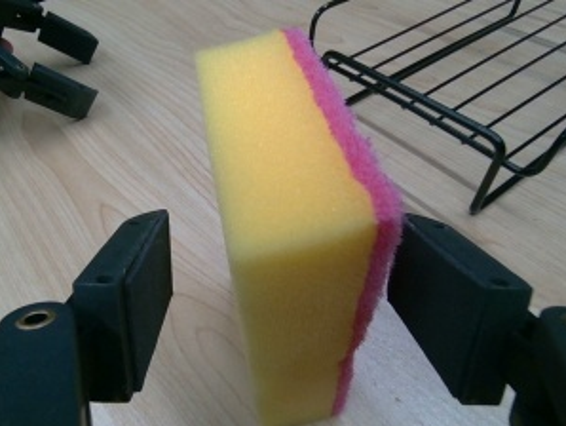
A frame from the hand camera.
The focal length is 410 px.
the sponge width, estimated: 2.8 cm
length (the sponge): 11.1 cm
